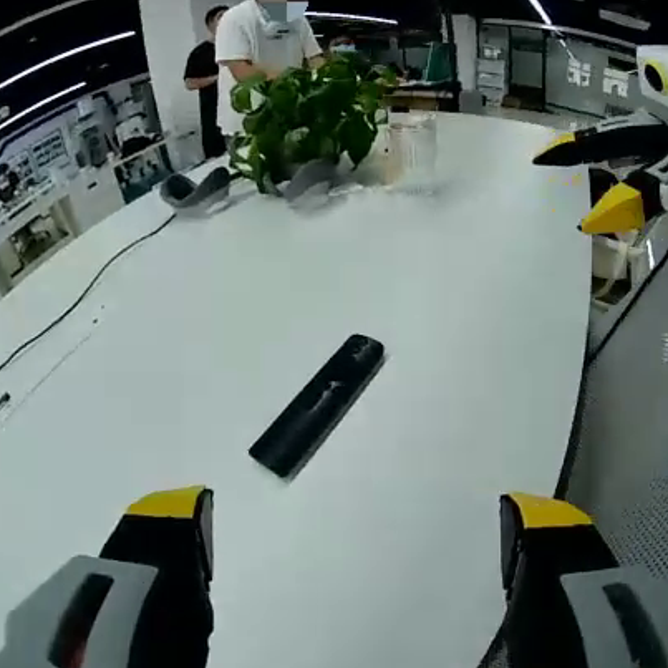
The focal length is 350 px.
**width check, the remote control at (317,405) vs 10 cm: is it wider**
No

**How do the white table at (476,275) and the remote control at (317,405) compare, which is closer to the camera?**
remote control

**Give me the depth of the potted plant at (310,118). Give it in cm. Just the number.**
56.9

